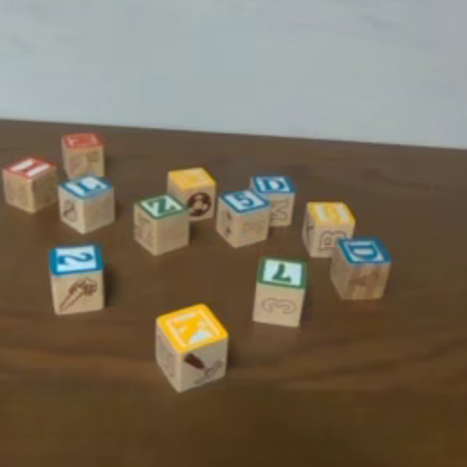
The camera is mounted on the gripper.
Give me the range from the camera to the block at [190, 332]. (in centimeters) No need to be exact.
31 cm, roughly.
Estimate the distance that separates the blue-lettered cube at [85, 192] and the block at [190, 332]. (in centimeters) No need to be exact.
About 17 cm, straight-line.
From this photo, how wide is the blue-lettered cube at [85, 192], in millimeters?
I'd put it at 39 mm.
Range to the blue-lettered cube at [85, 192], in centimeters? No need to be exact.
The depth is 43 cm.
